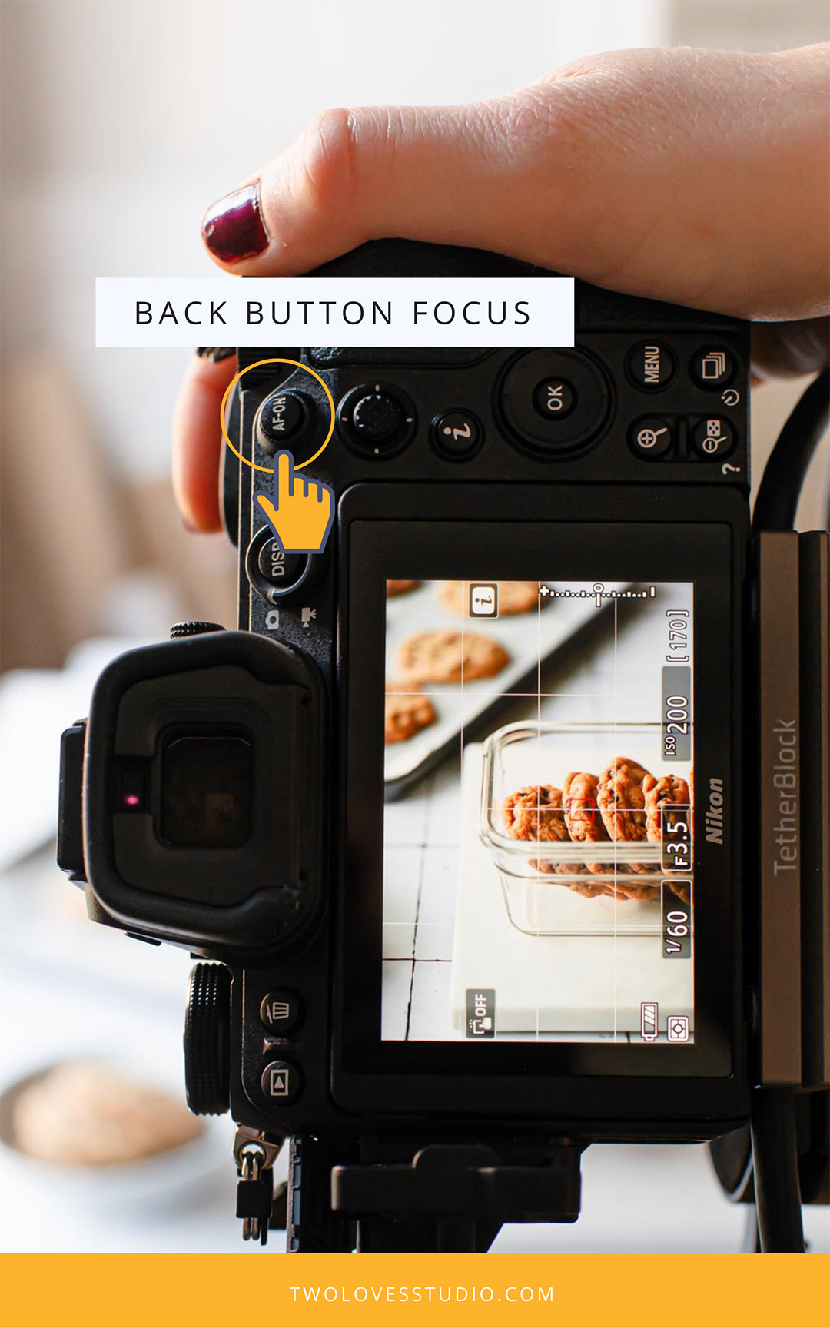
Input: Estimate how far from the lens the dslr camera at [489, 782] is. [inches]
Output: That's 7 inches.
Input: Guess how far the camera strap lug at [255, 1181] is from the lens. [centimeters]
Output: Estimated at 20 centimeters.
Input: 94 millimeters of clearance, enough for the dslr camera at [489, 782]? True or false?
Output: false
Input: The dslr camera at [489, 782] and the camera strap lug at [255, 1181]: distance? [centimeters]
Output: Estimated: 7 centimeters.
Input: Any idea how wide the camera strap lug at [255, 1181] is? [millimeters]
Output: It measures about 5 millimeters.
